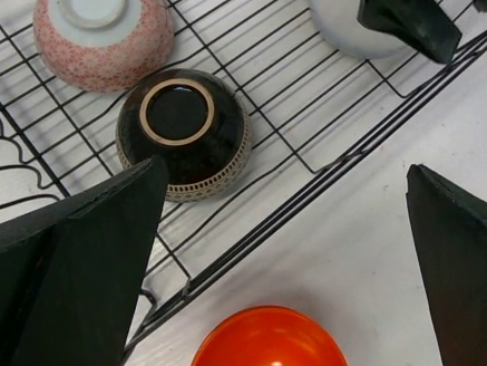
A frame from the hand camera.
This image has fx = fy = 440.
Input: Hooking the pink speckled bowl at <101, 22> and towing it rightward across the picture would take it which way, toward the centre or away from the centre?
Output: toward the centre
Input: Turn this picture through a half turn: is the pink speckled bowl at <101, 22> then on the left or right of it?
Output: right
